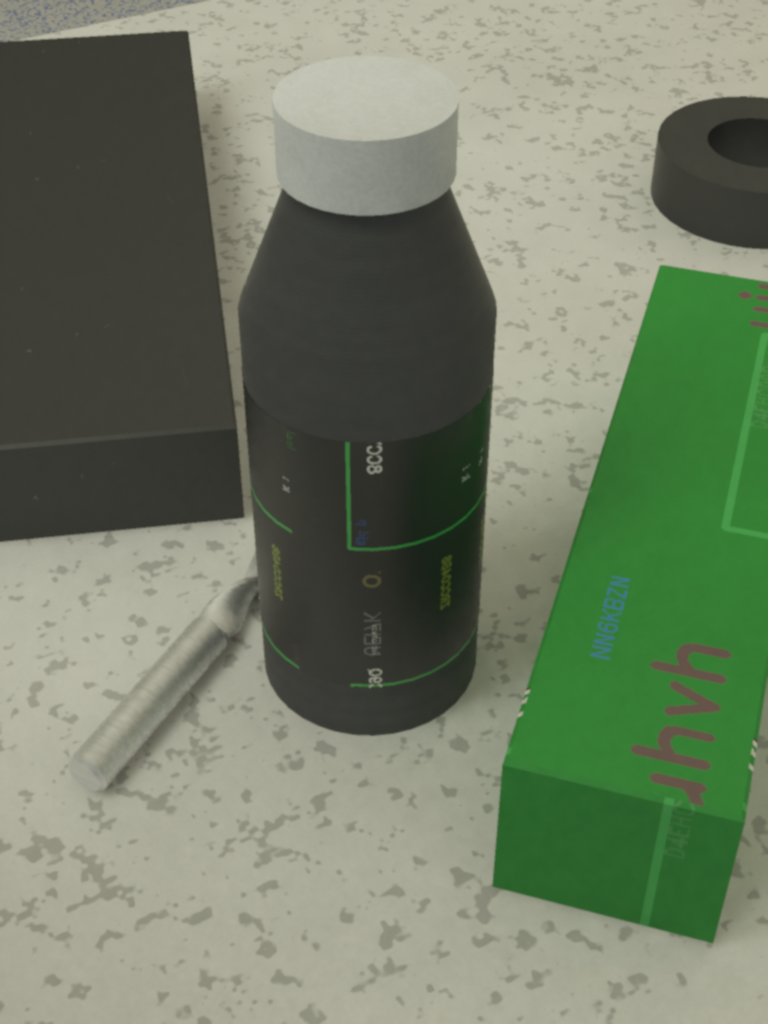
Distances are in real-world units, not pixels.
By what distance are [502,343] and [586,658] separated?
0.518ft

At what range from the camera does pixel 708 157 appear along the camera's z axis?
1.494 ft

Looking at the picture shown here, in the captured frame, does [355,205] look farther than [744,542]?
No

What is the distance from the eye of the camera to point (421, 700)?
0.307m

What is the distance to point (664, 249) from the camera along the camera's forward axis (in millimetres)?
452

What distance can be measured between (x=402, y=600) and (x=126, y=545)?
0.094m

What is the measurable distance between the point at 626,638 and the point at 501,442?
0.368 ft

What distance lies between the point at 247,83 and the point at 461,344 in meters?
0.313

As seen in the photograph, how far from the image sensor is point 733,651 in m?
0.277

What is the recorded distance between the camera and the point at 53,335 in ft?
1.207

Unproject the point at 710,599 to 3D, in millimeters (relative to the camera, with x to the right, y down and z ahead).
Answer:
(62, 17, 287)

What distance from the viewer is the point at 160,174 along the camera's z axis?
1.403 feet

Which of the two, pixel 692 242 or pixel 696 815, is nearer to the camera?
pixel 696 815

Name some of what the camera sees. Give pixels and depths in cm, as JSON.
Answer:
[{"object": "box", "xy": [655, 633], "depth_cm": 28.1}]

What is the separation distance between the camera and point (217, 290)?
15.08 inches

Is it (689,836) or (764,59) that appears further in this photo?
(764,59)

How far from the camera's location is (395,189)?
236 mm

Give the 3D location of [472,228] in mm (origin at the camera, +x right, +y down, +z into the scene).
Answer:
(27, -87, 461)
